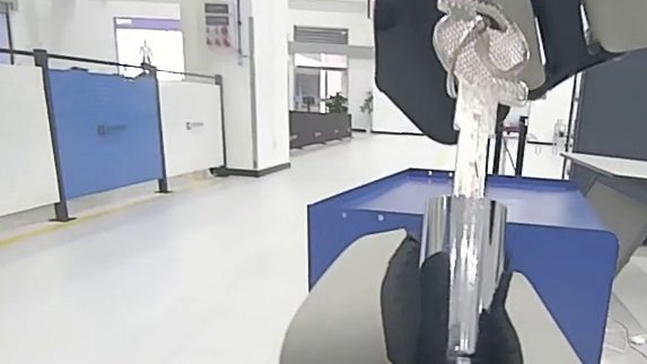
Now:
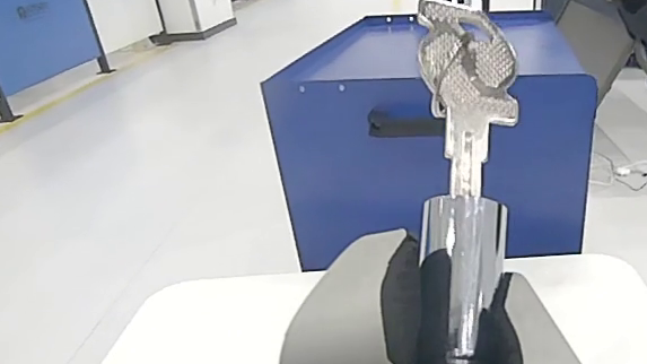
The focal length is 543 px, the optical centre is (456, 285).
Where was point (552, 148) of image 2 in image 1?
[572, 296]
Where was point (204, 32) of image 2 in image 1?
[260, 171]
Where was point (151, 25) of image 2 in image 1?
[214, 159]
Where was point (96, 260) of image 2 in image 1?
[108, 359]
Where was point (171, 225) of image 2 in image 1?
[188, 336]
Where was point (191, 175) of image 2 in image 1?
[219, 293]
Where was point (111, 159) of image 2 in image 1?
[147, 268]
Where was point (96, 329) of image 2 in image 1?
out of view
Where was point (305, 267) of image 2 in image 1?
out of view
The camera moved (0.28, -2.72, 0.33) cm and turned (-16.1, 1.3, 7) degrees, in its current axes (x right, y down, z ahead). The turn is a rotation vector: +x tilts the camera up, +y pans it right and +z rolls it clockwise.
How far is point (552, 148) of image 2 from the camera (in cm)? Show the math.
In image 1: (572, 296)
Lens distortion: small
With the camera's turn undone = (572, 296) rotated by (16.1, -1.3, -7) degrees = (554, 127)
Shift in y = 127 - 148 = -21 px
Pixels from centre = 127 - 285 = -158 px
Depth = (focal length · move down - pixels from centre · move ahead) / shift = (543 · (-2.72) - (-158) · 0.33) / (-21) = (-1476.96 - (-52.14)) / (-21) = -1424.82 / (-21) = 67.8 cm
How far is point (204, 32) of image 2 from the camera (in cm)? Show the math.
In image 1: (260, 171)
Lens distortion: too large to triangulate
Depth ≈ 590.3 cm
